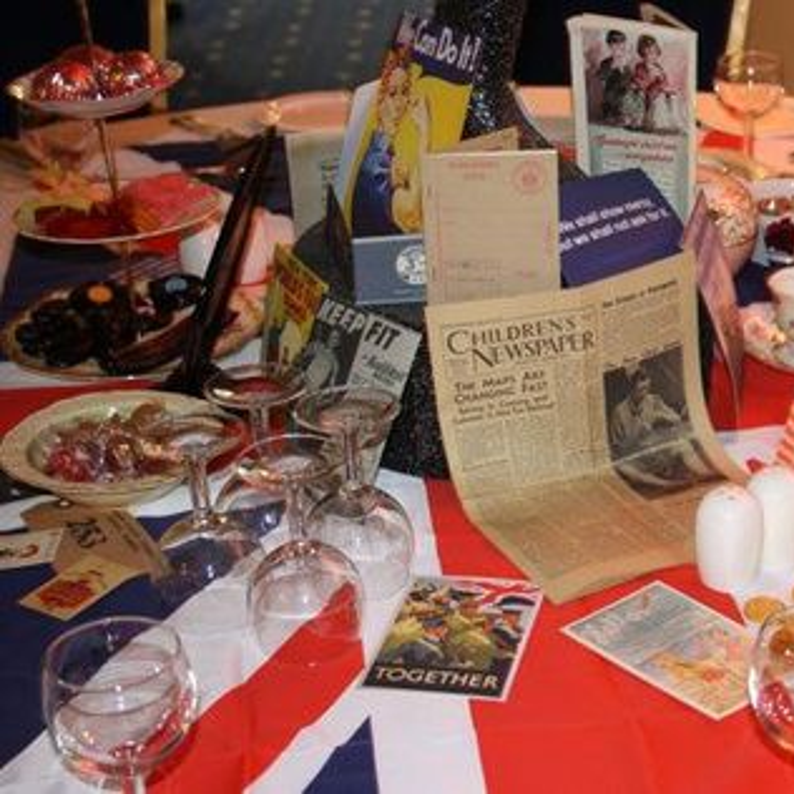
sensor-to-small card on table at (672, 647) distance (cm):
159
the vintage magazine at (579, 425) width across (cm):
23
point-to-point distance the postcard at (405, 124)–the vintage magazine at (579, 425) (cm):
27
